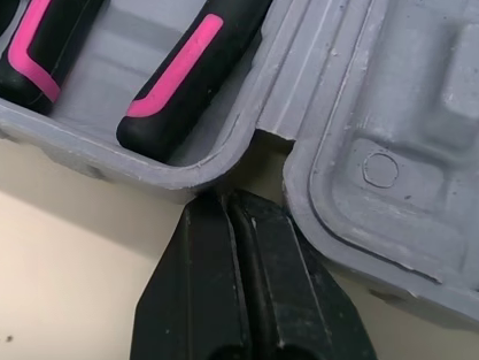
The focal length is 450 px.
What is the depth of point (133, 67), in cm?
11.0
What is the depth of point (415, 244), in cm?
7.5
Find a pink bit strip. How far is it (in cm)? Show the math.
Location: (165, 86)
Opposite edges: (138, 116), (221, 19)
Size in pixels = √((221 − 138)² + (116 − 19)²) = 128 px
True size ≈ 2.6 cm
Distance from the camera = focal length × true size / size in pixels = 450 × 2.6 / 128 = 9.1 cm
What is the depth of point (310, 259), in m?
0.075
